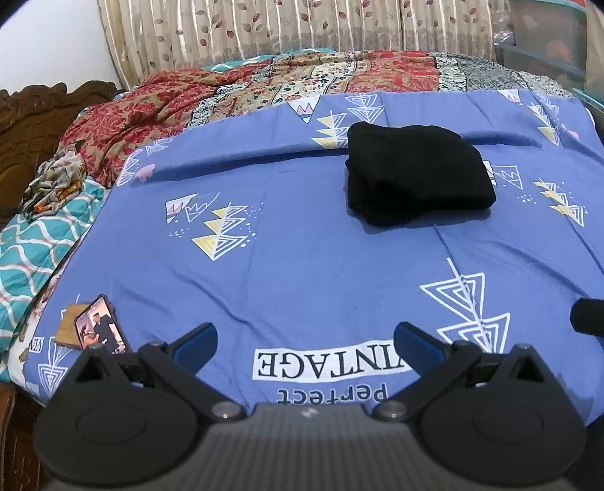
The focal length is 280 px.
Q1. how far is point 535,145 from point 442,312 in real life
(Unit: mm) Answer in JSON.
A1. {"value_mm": 572}

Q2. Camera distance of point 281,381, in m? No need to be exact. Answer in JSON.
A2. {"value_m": 0.25}

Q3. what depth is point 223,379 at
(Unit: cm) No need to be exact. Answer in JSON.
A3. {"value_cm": 25}

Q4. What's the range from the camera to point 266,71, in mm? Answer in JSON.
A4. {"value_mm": 895}

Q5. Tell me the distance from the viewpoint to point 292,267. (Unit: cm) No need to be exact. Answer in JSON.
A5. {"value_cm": 35}

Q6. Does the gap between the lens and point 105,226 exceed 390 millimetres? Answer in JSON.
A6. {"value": true}

